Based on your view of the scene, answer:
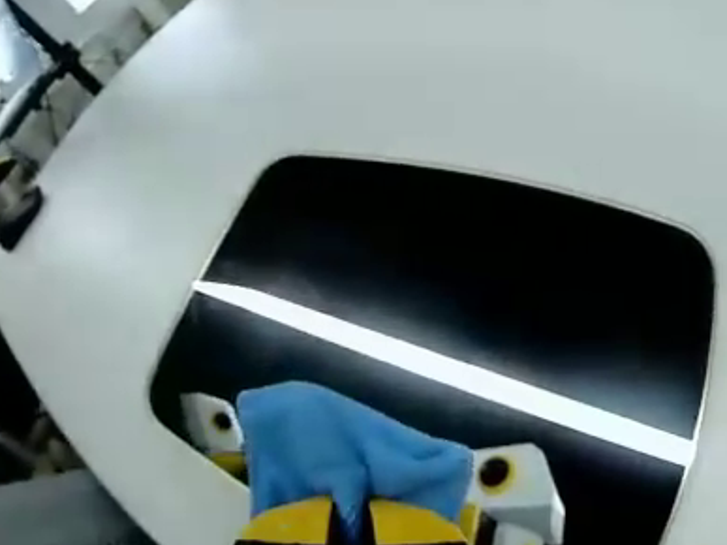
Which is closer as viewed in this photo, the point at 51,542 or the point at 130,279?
the point at 51,542

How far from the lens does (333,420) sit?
113 millimetres

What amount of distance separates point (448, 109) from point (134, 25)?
4745mm

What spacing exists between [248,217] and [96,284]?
0.457 ft

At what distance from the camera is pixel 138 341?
197 mm

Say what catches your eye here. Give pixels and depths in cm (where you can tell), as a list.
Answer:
- blue cleaning cloth (339, 450): 10.6 cm
- glass (442, 373)
- dark rectangular mirror (461, 305)

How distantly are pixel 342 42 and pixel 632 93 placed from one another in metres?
0.213

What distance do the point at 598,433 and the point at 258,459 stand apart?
112mm

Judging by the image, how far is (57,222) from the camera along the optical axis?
1.081 ft

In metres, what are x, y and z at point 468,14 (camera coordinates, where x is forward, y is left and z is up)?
(0.252, -0.084, 0.202)

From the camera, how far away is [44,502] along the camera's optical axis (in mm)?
132

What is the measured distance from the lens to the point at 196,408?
0.159m

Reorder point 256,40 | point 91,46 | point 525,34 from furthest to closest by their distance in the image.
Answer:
point 91,46
point 256,40
point 525,34

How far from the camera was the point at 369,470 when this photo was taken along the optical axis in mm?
101

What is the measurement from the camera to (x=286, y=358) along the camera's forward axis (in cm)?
15.7

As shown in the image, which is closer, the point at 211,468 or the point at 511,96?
the point at 211,468

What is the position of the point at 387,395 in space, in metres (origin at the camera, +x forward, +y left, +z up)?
(0.136, -0.009, -0.043)

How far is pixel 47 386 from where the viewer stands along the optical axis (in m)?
0.214
